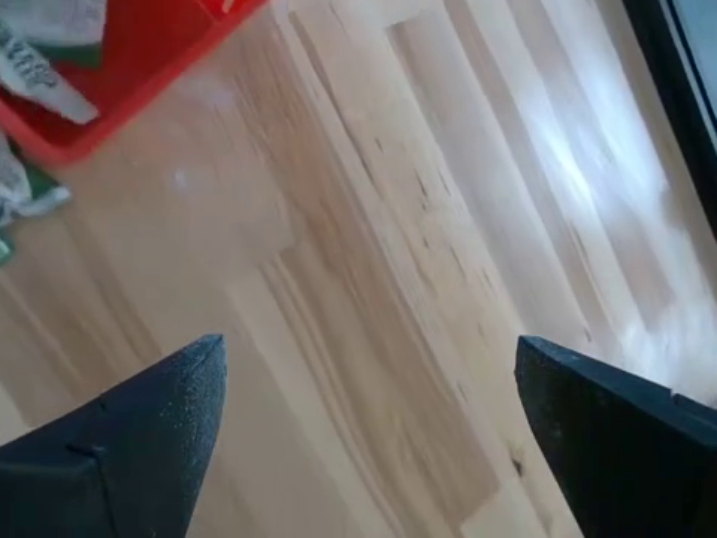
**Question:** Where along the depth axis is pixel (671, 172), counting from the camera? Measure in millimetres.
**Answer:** ~341 millimetres.

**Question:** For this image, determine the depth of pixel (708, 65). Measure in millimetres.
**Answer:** ~339 millimetres.

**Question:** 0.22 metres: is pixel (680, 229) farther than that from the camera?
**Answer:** Yep.

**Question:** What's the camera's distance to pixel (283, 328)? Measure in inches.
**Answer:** ~8.5 inches.

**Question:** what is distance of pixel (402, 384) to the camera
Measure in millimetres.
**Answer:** ~241 millimetres.

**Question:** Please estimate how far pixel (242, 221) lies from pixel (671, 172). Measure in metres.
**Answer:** ~0.299 metres.

